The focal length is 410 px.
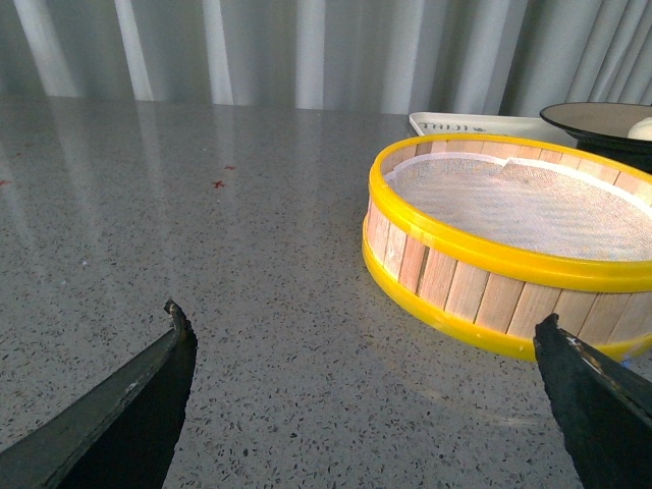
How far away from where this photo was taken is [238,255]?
1.012 ft

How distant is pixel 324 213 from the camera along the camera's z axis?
0.37 meters

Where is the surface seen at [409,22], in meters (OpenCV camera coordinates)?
(0.131, -0.356, 0.630)

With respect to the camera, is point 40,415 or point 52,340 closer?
point 40,415

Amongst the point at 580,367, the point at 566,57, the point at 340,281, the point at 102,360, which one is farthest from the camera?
the point at 566,57

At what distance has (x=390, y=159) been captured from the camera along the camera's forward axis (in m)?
0.33

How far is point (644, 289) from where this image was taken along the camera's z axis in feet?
0.67

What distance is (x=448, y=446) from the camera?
0.18 m

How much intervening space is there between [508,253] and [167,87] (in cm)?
67.4

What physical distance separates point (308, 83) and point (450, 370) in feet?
1.92

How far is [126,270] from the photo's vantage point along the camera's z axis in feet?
0.93

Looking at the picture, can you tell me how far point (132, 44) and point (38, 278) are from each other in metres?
0.53

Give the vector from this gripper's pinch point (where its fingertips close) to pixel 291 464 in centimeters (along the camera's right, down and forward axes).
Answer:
(-2.3, 7.0, 7.2)

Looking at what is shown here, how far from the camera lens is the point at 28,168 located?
43.1 cm

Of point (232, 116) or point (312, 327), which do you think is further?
point (232, 116)

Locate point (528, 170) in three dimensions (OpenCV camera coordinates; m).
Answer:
(0.189, -0.075, 0.377)

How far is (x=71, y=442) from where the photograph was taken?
0.06m

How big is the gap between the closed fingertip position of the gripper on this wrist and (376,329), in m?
0.15

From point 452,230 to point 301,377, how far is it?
113 mm

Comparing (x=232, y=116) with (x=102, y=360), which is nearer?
(x=102, y=360)

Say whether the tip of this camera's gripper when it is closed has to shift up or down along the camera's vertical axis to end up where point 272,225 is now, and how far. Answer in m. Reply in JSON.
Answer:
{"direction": "up", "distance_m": 0.043}

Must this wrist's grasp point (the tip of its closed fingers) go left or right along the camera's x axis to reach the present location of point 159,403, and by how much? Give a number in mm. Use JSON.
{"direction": "left", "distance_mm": 42}

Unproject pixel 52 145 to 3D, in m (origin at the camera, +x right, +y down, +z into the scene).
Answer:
(-0.337, -0.130, 0.497)

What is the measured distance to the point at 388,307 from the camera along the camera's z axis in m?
0.27

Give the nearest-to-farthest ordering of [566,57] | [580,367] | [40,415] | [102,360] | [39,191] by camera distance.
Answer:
[580,367] → [40,415] → [102,360] → [39,191] → [566,57]

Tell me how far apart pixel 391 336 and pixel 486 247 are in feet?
0.25

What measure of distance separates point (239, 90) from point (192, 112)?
0.09 meters
